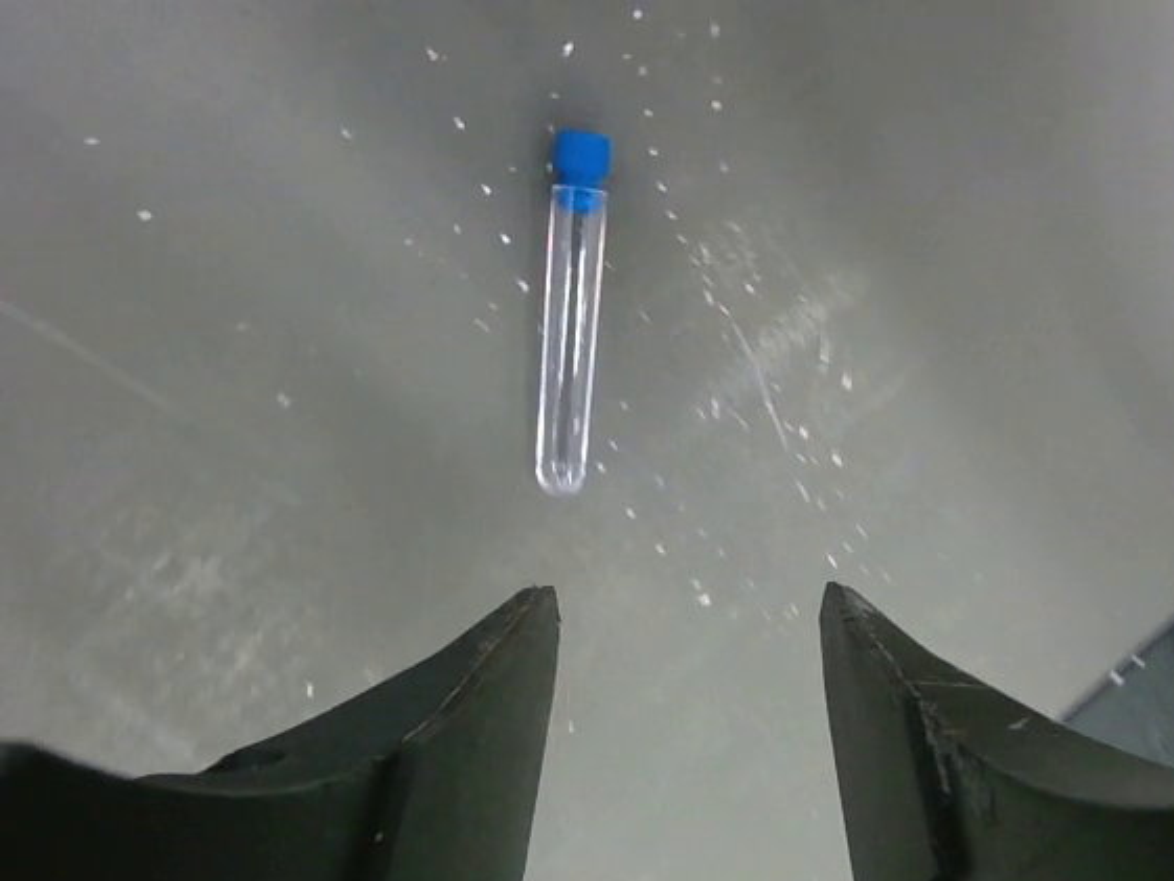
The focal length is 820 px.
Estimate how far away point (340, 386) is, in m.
0.198
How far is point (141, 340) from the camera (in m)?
0.184
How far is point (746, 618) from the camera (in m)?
0.248
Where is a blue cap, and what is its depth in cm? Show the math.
Position in the image: (582, 155)
Edges: (553, 159), (610, 159)
Span in pixels = 610 - 553 = 57 px
Real span: about 1.3 cm
Depth = focal length * real span / span in pixels = 820 * 1.3 / 57 = 18.7 cm
